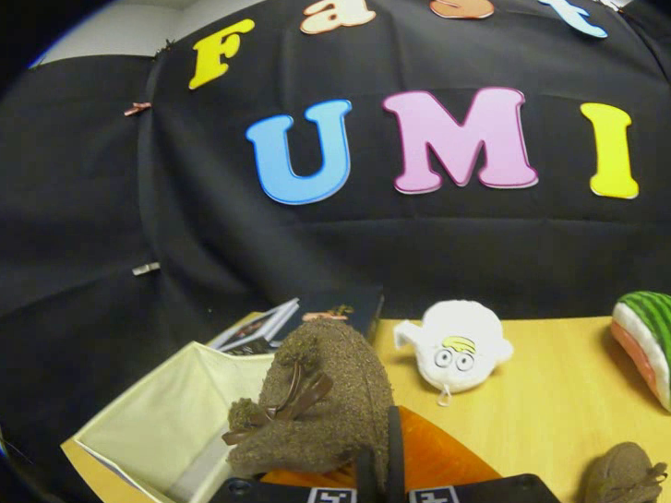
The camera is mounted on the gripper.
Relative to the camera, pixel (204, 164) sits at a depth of 896 millimeters.
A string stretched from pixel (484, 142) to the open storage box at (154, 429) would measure 898 millimeters.
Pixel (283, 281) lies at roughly 889 millimeters from the camera.
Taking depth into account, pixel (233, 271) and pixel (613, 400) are 1029 millimeters apart.
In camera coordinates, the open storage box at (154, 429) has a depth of 280 millimeters.
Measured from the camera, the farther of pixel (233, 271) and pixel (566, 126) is pixel (233, 271).
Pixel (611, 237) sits 545 millimeters from the camera.
